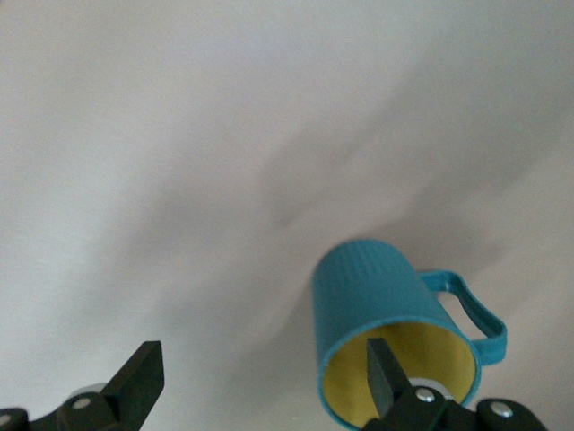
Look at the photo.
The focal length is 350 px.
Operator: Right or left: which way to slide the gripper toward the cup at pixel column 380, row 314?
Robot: Right
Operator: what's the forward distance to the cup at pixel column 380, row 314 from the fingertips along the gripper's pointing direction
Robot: 8 millimeters
